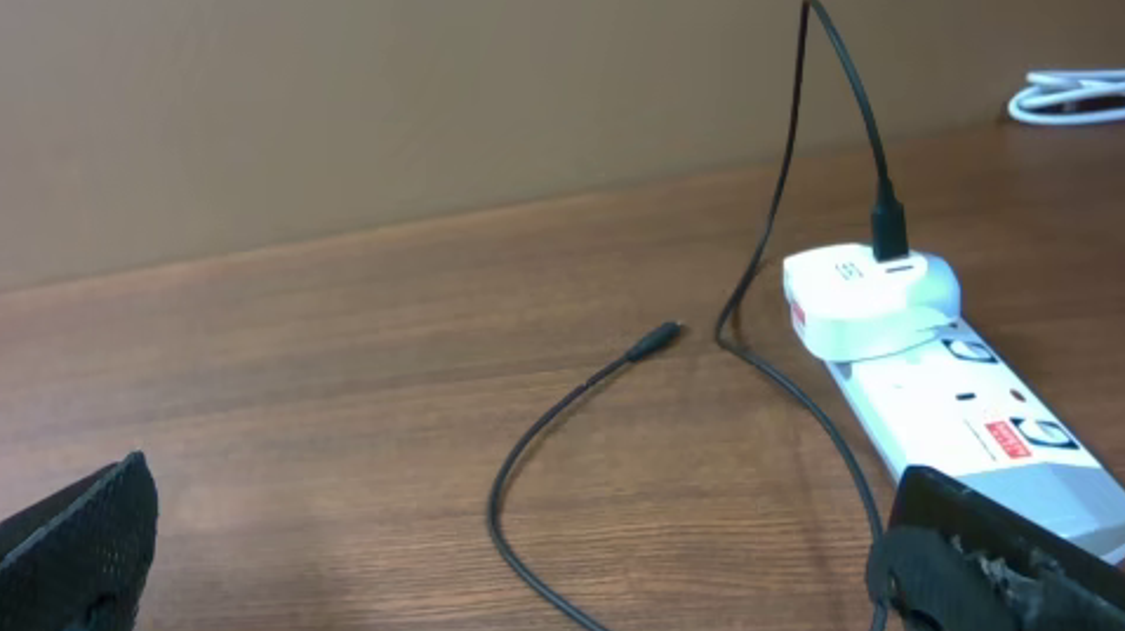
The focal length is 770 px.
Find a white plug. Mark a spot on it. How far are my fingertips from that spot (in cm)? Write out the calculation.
Where the fingertips would meet: pixel (520, 502), depth ≈ 9.5 cm
White plug: pixel (871, 307), depth ≈ 33.0 cm
Forward = object depth - fingertip depth = 33.0 - 9.5 = 23.5 cm
Right of the fingertips ≈ 15.2 cm
Down from the fingertips ≈ 0.2 cm
Total distance = sqrt(forward^2 + right^2 + down^2) = sqrt(23.5^2 + 15.2^2 + 0.2^2) = 28.0 cm
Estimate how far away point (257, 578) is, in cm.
33.6
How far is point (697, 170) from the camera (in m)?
0.63
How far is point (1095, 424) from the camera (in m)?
0.31
